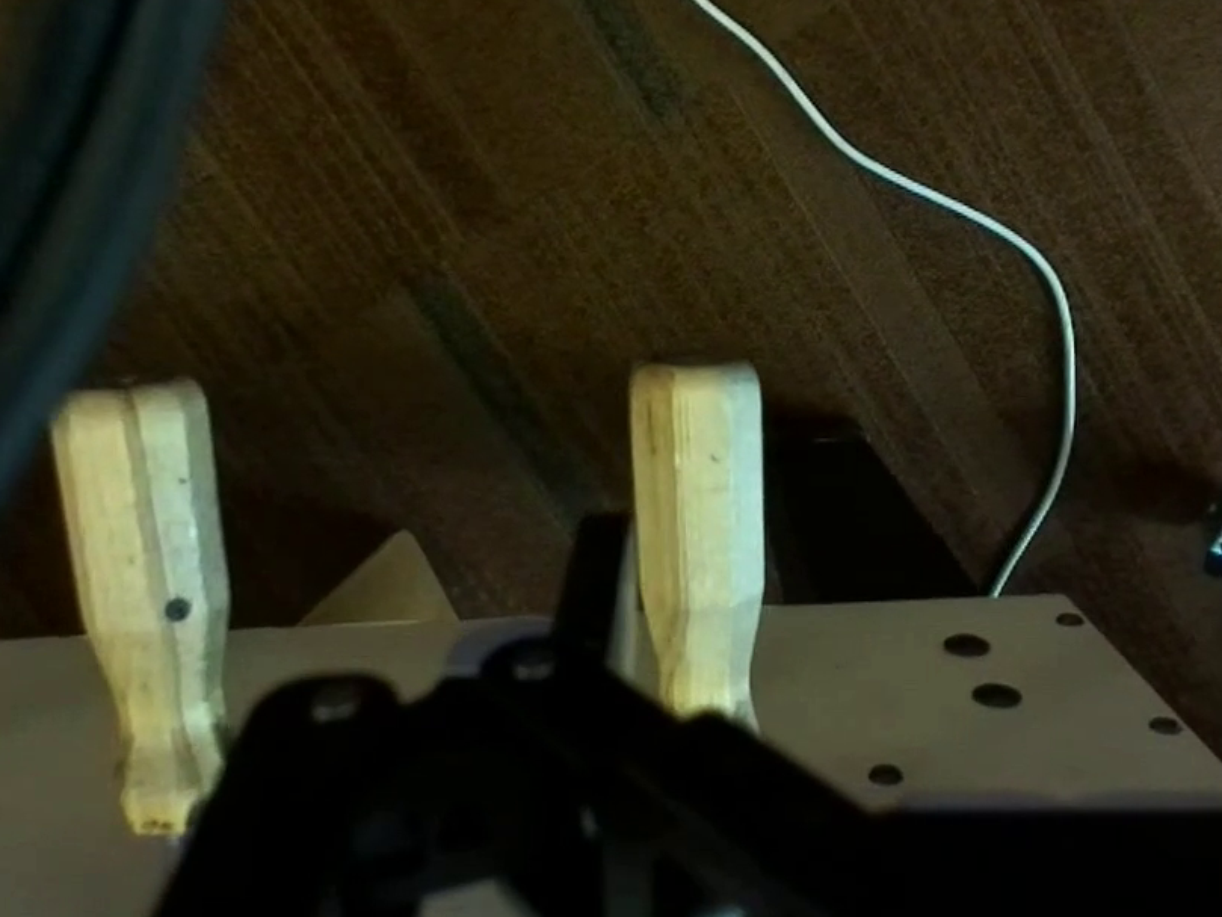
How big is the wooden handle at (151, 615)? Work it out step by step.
Real size ≈ 12.5 cm
Opposite edges: (125, 390), (178, 834)
Apparent size = √((178 - 125)² + (834 - 390)²) = 447 px
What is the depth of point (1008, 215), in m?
1.155
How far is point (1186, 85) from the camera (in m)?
1.135
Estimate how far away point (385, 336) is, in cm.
113.9
